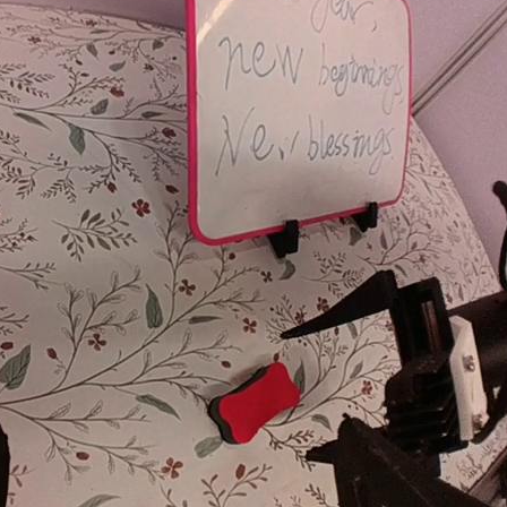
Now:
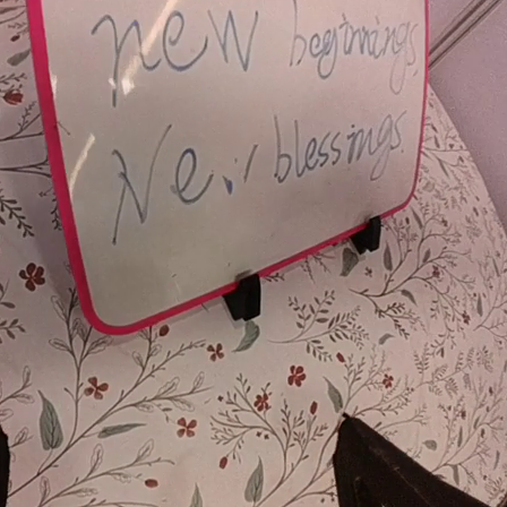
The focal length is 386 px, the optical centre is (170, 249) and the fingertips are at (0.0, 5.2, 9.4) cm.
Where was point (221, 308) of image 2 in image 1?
[268, 249]
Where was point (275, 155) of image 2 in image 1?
[309, 141]
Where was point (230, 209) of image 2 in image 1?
[281, 171]
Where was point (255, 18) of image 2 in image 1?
[301, 52]
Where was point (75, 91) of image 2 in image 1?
[207, 76]
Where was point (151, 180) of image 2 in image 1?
[240, 139]
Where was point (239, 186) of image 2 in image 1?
[287, 156]
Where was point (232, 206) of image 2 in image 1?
[283, 169]
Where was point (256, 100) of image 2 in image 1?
[299, 102]
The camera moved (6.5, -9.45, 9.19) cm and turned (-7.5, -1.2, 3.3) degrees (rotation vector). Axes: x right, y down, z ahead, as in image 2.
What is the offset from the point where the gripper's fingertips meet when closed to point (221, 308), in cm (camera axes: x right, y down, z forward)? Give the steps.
Same point in image 1: (268, 249)
Lens distortion: small
Without the rotation = (268, 249) rotated by (7.5, 1.2, -3.3) degrees = (276, 192)
Parallax in y = 192 - 308 = -116 px
Pixels from centre = 192 - 249 = -57 px
Depth = (focal length * move down - pixels from centre * move ahead) / parallax = (386 * (-9.45) - (-57) * 9.19) / (-116) = (-3647.7 - (-523.83)) / (-116) = -3123.87 / (-116) = 26.9 cm
Right of the camera = (x - centre x) * depth / focal length = (221 - 170) * 26.9 / 386 = 3.6 cm
Down from the camera = (y - centre y) * depth / focal length = (308 - 249) * 26.9 / 386 = 4.1 cm
From the fingertips = (right, down, depth) - fingertips = (3.6, 4.1, 26.9) - (0.0, 5.2, 9.4) = (3.6, -1.1, 17.5) cm
Between the fingers? no
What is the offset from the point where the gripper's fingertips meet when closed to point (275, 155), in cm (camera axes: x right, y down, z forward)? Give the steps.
Same point in image 1: (309, 141)
Lens distortion: too large to triangulate
Depth: about 22.4 cm
Right of the camera: about 6.4 cm
Down from the camera: about -5.7 cm
From the fingertips = (right, down, depth) - fingertips = (6.4, -5.7, 22.4) - (0.0, 5.2, 9.4) = (6.4, -10.9, 13.0) cm
Between the fingers? no
